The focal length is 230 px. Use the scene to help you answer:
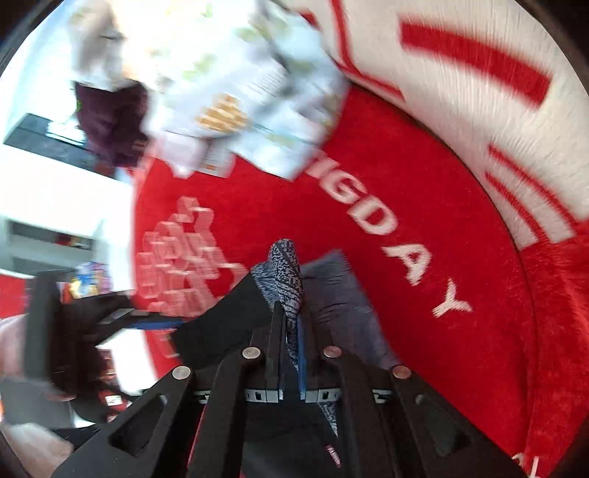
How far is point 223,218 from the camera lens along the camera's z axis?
19.5cm

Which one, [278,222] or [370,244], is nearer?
[370,244]

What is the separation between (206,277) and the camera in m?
0.20

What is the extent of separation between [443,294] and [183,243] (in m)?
0.23

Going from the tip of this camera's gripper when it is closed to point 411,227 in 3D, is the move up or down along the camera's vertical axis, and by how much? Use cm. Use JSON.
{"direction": "up", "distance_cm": 5.0}

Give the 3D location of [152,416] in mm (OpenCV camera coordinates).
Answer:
(-45, 54, 48)

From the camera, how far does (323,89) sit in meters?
0.14

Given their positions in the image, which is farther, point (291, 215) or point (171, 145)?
point (171, 145)

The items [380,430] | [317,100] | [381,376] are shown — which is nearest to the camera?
[380,430]

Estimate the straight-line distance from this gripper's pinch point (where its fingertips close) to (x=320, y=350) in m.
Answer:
0.05

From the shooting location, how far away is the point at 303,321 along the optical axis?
0.342ft

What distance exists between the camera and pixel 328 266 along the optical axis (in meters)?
0.14

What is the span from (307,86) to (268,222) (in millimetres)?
114

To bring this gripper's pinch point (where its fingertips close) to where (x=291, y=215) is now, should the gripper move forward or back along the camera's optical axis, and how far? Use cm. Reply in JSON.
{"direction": "forward", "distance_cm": 3.5}

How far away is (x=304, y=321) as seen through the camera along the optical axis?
0.340 ft

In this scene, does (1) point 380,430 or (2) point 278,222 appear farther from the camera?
(2) point 278,222

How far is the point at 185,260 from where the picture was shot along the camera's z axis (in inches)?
8.34

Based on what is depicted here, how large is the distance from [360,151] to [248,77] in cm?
10.4

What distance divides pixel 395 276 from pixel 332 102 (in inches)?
5.56

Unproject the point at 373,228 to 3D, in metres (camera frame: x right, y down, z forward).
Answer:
(0.053, -0.014, 0.136)

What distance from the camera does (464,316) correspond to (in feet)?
0.34

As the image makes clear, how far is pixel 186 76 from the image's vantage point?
0.430 ft

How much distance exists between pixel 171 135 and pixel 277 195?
145 mm

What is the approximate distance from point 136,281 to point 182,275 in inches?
4.79

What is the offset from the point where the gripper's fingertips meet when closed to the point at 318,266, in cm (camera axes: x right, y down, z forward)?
(1.7, -2.6, 1.5)

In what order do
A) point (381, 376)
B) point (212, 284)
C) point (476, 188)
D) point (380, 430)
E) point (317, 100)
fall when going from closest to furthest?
point (380, 430), point (381, 376), point (476, 188), point (317, 100), point (212, 284)

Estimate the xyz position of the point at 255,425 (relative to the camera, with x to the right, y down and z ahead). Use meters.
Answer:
(-0.029, 0.144, 0.142)
